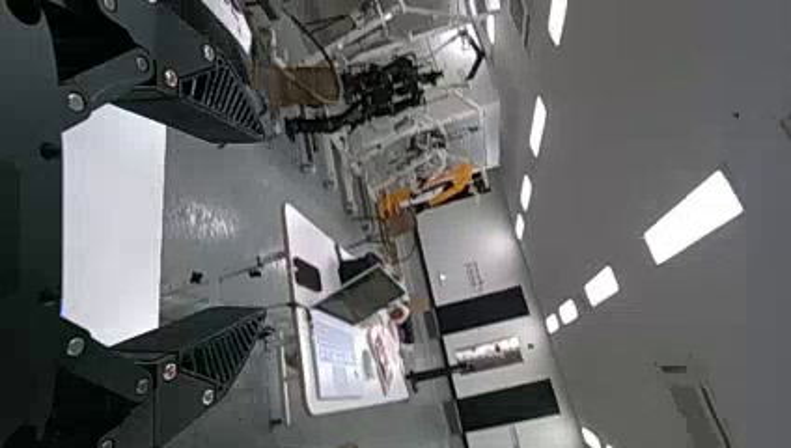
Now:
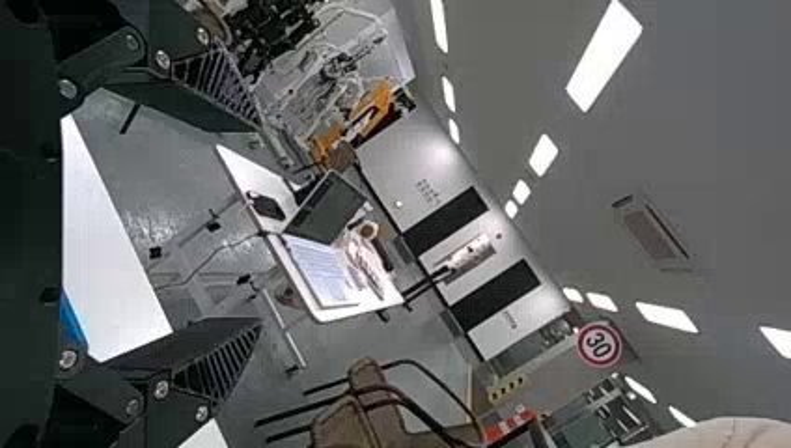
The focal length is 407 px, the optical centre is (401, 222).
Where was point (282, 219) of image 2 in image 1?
[318, 291]
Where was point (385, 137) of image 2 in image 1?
[451, 211]
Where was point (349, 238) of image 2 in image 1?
[376, 319]
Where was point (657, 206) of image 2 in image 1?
[713, 390]
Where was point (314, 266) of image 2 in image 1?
[329, 348]
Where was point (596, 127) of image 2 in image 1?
[665, 282]
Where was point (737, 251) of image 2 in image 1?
out of view
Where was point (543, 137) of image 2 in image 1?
[606, 269]
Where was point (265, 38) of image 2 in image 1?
[373, 99]
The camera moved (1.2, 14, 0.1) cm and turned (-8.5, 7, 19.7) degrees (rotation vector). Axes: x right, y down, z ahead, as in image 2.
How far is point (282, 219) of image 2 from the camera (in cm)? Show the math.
Same point in image 1: (318, 291)
Lens distortion: small
With the camera's turn undone = (318, 291) rotated by (8.5, -7, -19.7) degrees = (286, 265)
Shift in y = 265 − 219 = 46 px
Pixels from centre = 265 − 222 = 43 px
Depth = (focal length × move down − pixels from centre × move ahead) ÷ shift = (407 × 14 − 43 × 0.1) ÷ 46 = (5698 − 4.3) ÷ 46 = 5693.7 ÷ 46 = 123.8 cm
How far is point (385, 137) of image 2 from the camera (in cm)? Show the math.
Same point in image 1: (451, 211)
Lens distortion: small
With the camera's turn undone = (451, 211) rotated by (8.5, -7, -19.7) degrees = (385, 143)
Shift in y = 143 − 137 = 6 px, too small to triangulate
Depth by eye ≈ 831.8 cm
